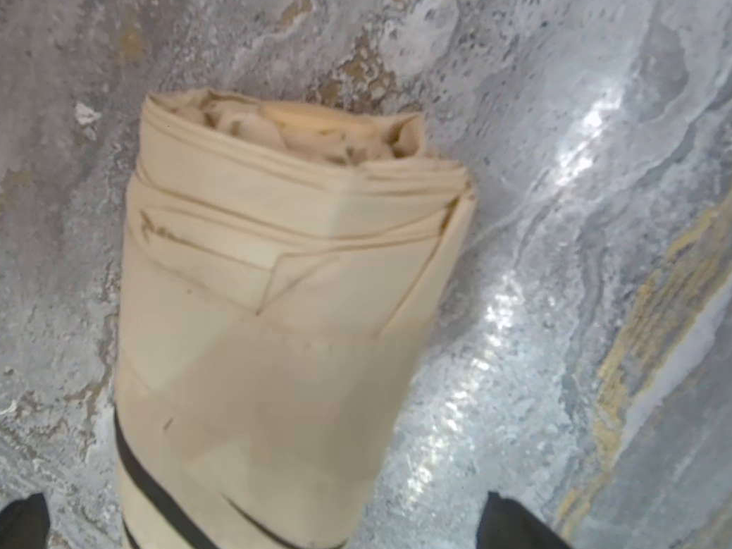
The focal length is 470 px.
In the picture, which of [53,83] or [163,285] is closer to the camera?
[163,285]

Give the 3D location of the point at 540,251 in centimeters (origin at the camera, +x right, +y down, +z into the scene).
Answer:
(3.9, -0.6, 12.4)

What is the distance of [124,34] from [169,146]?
0.163 ft

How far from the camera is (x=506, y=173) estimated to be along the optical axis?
0.117 meters

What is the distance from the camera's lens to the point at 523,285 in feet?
0.416

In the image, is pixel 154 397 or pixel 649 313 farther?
pixel 649 313

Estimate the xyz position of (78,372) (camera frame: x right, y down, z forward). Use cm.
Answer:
(-9.1, 2.9, 13.4)

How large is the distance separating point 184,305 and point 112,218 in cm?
5.3

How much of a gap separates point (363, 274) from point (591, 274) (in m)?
0.070

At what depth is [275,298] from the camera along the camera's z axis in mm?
80

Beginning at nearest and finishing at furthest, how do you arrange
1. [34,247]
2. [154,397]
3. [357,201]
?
[357,201], [154,397], [34,247]

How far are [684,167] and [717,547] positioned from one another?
0.100 m

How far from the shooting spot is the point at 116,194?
0.116m

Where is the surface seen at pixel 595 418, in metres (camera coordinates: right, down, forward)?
(0.057, 0.034, 0.140)

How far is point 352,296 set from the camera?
8.1 centimetres

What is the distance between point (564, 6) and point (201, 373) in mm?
102

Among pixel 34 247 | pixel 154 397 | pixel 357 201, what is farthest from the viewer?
pixel 34 247

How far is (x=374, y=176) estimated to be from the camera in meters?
0.074

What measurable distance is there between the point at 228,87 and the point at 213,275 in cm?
5.2

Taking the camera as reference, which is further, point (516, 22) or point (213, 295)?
point (516, 22)

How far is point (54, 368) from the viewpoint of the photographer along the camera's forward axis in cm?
13.4

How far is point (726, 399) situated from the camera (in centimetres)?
13.8

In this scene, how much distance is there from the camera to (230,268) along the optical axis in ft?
0.258
